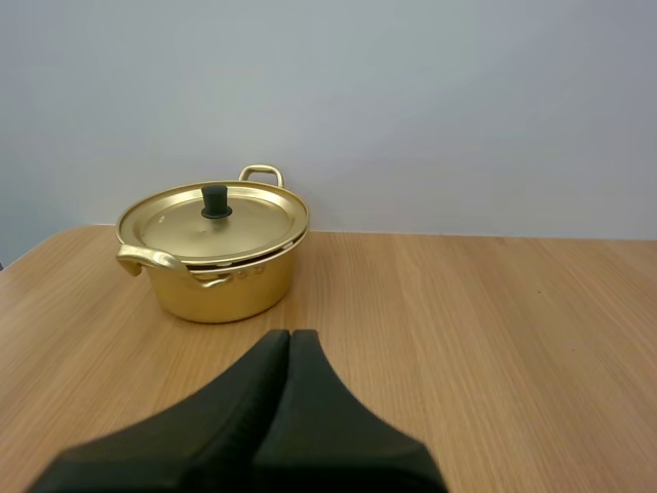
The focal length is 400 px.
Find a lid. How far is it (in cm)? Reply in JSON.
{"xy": [210, 223], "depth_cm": 34.5}
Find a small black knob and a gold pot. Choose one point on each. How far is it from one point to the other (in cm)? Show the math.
Small black knob: at (216, 194), depth ≈ 34.4 cm
Gold pot: at (213, 243), depth ≈ 31.7 cm
Offset in the image plane ≈ 4.3 cm
Depth offset = 34.4 − 31.7 = 2.7 cm
Total distance = √(offset in the image plane² + depth offset²) = √(4.3² + 2.7²) = 5.1 cm
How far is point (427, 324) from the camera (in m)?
0.352
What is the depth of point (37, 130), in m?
0.452
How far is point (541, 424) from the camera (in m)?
0.262
